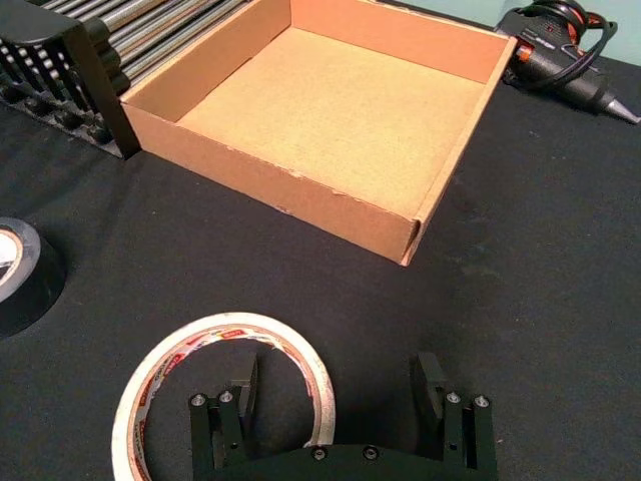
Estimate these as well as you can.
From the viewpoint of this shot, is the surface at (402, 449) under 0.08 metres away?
nope
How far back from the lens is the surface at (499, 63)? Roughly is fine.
About 0.27 metres from the camera.
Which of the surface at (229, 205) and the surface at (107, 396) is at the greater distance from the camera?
The surface at (229, 205), by depth.
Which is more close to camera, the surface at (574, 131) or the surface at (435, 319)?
It's the surface at (435, 319).
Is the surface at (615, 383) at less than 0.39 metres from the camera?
yep
